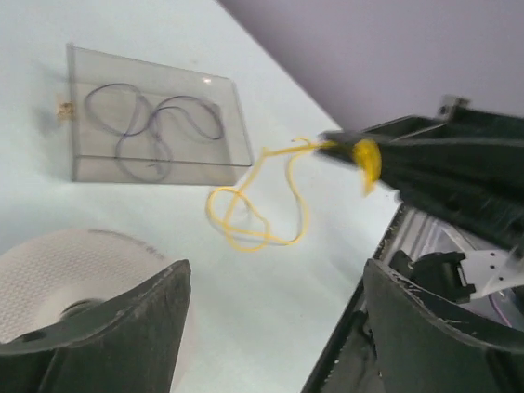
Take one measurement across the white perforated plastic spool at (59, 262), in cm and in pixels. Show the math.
True span ≈ 6.9 cm
Opposite edges: (48, 235), (76, 301)
Span in pixels = √((76 - 48)² + (301 - 235)²) = 72 px
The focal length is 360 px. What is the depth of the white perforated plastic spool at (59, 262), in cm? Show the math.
Distance from the camera = focal length · true span / span in pixels = 360 · 6.9 / 72 = 34.5 cm
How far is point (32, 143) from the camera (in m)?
0.433
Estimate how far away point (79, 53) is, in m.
0.450
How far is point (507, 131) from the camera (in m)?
0.198
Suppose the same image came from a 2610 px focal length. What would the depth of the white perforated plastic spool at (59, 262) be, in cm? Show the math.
Distance from the camera = focal length · true span / span in pixels = 2610 · 6.9 / 72 = 250.1 cm
